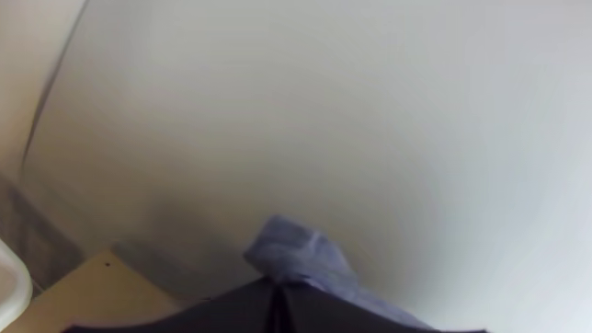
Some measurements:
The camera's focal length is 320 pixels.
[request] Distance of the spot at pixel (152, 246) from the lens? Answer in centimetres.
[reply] 51.9 centimetres
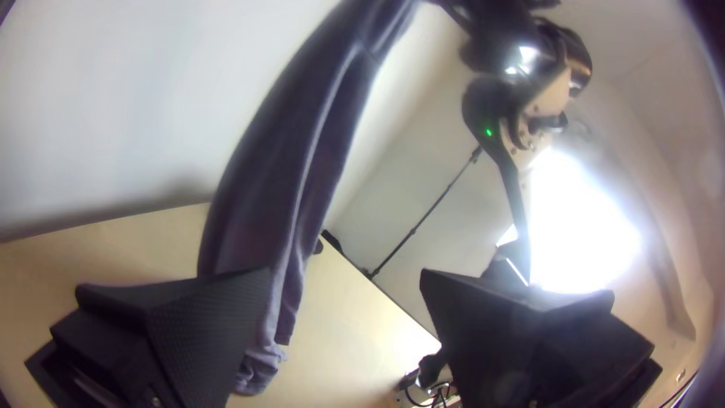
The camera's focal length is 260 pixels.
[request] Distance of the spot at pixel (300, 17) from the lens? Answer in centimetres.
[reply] 54.5 centimetres
